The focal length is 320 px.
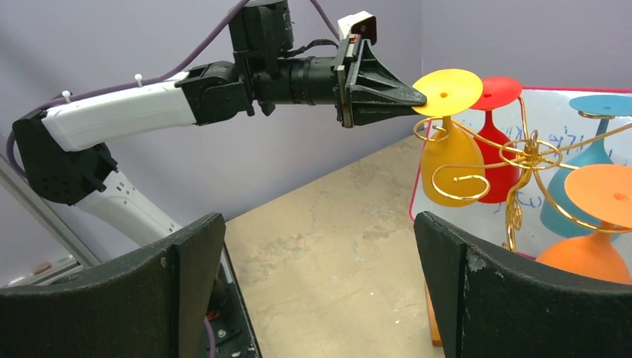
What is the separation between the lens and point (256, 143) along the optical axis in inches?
33.65

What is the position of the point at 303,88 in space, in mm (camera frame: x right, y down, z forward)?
(-22, -113, 382)

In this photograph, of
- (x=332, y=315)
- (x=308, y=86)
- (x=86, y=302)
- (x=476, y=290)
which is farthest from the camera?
(x=332, y=315)

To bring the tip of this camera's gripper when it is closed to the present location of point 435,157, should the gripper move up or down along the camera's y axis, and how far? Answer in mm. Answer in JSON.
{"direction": "up", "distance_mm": 46}

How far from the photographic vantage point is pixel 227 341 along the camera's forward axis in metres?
0.59

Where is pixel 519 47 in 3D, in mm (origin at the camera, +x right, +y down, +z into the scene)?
(418, -290, 677)

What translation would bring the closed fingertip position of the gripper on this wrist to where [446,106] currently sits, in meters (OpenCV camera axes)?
(0.128, -0.095, 0.178)

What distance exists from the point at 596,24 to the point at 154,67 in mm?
828

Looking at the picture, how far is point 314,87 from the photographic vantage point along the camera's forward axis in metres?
0.38

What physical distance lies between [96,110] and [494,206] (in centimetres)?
64.4

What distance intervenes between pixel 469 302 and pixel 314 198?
30.85 inches

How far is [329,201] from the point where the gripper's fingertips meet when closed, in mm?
705

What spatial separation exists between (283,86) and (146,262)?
1.089 feet

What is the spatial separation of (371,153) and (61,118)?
2.655ft

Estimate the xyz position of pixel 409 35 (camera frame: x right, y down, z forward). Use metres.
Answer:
(0.246, -0.420, 0.908)

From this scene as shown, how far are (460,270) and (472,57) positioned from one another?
844 mm

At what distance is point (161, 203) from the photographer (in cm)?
82.0

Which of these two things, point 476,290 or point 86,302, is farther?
point 476,290

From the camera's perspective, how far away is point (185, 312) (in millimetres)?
107

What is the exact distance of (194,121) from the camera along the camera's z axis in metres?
0.40

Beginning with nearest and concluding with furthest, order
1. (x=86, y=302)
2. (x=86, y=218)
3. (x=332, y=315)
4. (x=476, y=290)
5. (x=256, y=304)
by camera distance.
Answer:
1. (x=86, y=302)
2. (x=476, y=290)
3. (x=332, y=315)
4. (x=256, y=304)
5. (x=86, y=218)

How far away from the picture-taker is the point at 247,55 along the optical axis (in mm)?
370

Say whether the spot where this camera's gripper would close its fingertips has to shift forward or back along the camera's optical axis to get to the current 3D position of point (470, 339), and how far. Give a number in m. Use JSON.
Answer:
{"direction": "back", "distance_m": 0.054}

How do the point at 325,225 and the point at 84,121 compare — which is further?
the point at 325,225

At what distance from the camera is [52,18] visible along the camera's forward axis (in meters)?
0.57

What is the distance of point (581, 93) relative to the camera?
0.53 metres

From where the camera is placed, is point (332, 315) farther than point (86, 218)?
No
